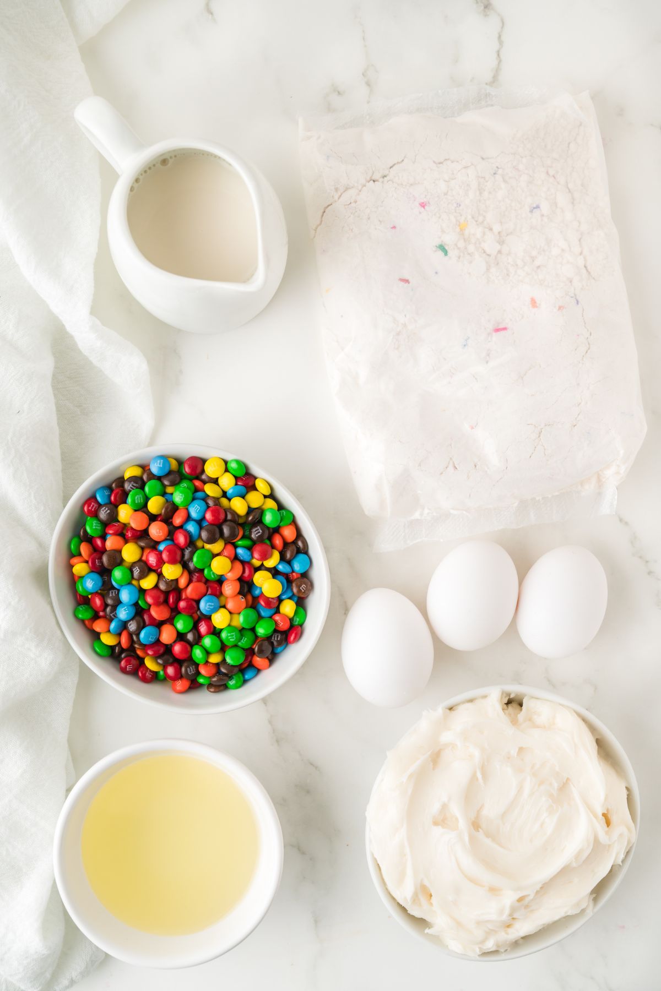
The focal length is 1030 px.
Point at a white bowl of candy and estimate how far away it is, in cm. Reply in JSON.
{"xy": [182, 594], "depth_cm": 49.5}
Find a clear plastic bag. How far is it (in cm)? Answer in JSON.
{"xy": [475, 309], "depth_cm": 50.9}
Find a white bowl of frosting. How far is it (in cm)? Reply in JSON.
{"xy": [502, 822], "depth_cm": 48.3}
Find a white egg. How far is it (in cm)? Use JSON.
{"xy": [386, 648], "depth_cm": 48.8}
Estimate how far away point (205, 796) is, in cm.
50.7
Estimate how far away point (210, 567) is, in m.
0.492
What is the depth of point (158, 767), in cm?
50.3
